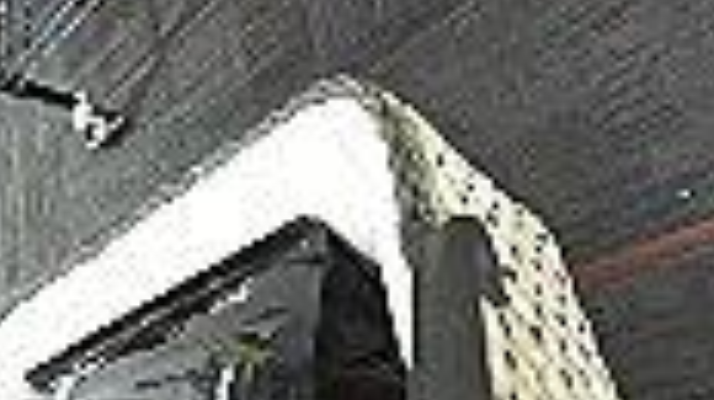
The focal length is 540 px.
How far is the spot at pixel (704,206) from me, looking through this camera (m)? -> Depth: 0.461 m.
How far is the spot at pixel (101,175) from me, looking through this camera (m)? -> Depth: 1.038 m.
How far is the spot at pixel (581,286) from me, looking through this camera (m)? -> Depth: 0.506 m.
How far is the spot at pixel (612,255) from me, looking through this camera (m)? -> Depth: 0.496 m.
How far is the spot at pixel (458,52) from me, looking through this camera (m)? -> Depth: 0.630 m.
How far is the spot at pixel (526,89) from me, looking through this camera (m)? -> Depth: 0.573 m.
